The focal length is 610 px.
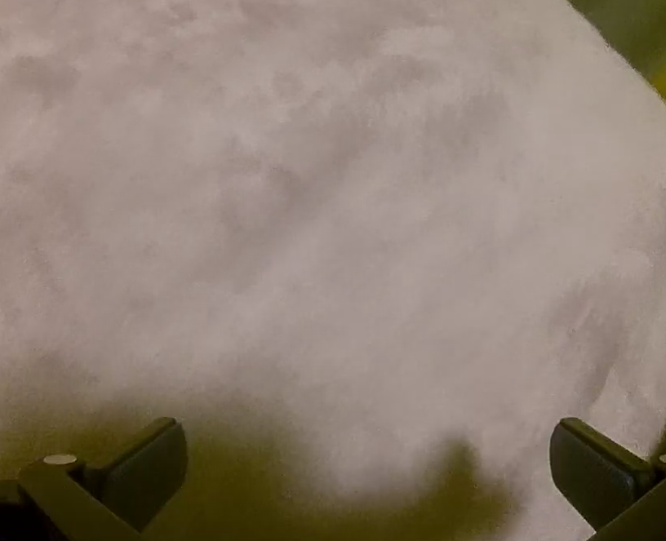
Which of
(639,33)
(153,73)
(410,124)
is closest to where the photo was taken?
(153,73)

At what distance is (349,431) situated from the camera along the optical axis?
21.3 centimetres

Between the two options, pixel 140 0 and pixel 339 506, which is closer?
pixel 339 506

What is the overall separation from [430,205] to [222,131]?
0.097 meters

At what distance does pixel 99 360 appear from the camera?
0.610ft

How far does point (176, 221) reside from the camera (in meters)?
0.220

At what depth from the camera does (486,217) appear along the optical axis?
0.284 metres

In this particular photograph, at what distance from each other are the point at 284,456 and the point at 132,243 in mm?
90

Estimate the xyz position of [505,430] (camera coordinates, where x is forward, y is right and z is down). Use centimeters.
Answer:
(23.7, 7.0, 6.5)

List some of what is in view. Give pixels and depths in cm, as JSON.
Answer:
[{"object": "pink pants", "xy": [199, 105], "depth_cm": 24.5}]

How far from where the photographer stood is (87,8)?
9.26 inches

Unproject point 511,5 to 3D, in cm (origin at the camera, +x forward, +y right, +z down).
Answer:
(38.6, 12.2, -18.4)

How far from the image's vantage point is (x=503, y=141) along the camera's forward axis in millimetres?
314

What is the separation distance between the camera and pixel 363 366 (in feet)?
0.743

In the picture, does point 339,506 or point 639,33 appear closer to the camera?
point 339,506

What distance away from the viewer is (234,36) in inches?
10.59

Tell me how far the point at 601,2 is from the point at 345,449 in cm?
115.0

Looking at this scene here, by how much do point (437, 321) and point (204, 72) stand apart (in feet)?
0.476
